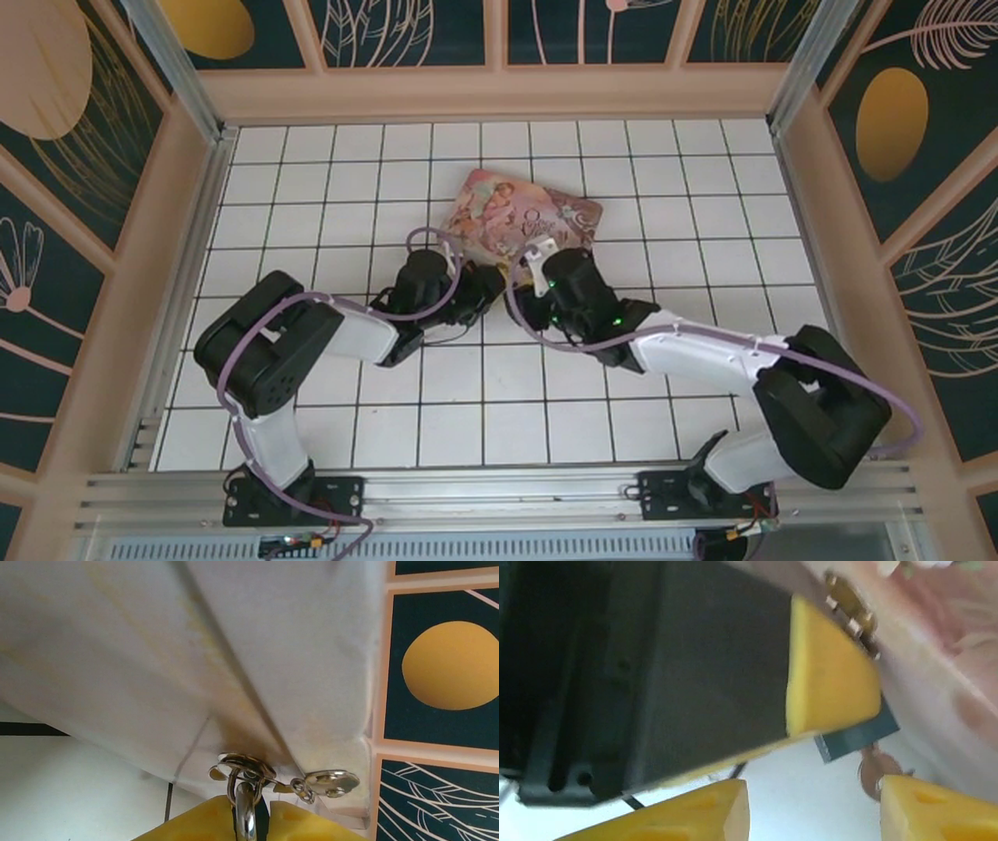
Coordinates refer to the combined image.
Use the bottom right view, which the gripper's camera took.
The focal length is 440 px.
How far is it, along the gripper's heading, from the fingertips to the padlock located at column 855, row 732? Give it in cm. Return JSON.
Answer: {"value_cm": 3.1}
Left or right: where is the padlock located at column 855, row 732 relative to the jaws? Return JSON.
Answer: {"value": "right"}
